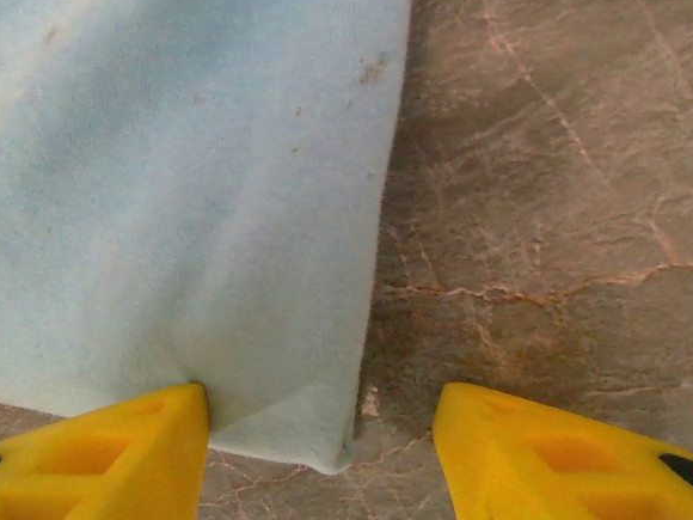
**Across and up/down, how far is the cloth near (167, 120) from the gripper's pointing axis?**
Left 0.030 m; up 0.052 m.

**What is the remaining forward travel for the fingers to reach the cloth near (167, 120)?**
0.020 m.

